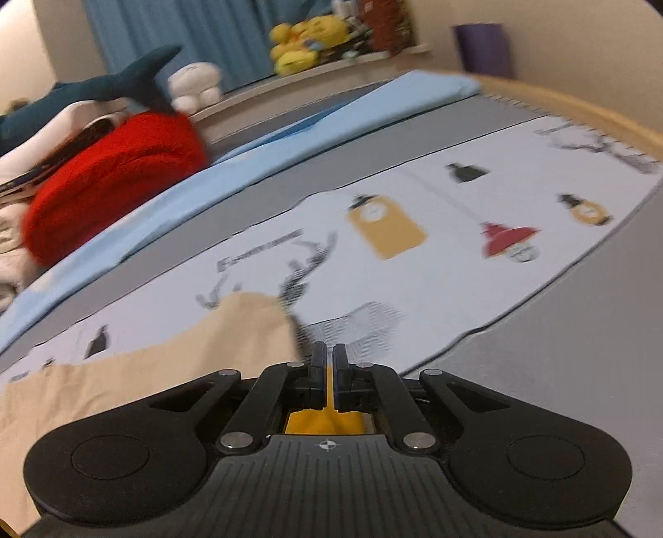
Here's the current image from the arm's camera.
Operator: Give me the range from the camera to the shark plush. A rough figure will do. Tell me briefly. Not visible? Then just say 'not visible'.
Robot: Looks like 0.57 m.
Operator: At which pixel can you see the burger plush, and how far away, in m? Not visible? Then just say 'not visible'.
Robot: not visible
